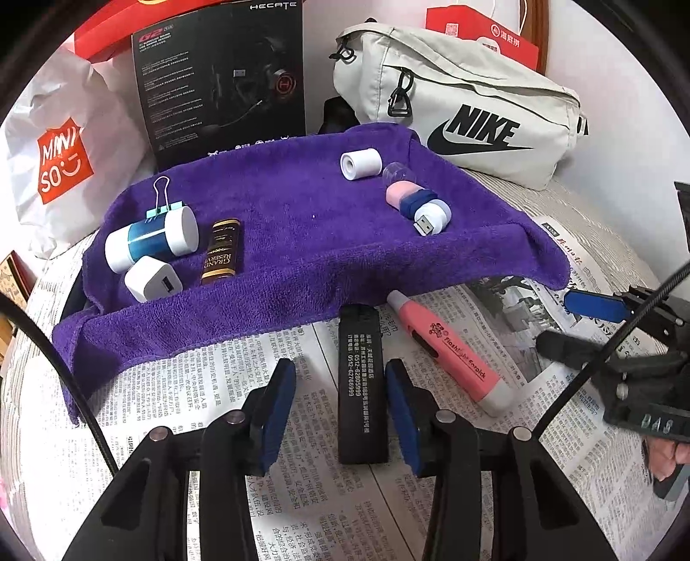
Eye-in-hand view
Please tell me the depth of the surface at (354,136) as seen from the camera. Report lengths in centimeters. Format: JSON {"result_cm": 25.8}
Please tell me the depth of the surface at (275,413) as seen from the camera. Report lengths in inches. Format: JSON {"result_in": 3.3}
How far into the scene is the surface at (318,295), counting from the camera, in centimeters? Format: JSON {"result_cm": 12.9}
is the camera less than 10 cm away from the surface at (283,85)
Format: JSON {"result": false}
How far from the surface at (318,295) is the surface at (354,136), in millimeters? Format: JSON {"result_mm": 226}
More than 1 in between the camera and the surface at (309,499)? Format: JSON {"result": true}
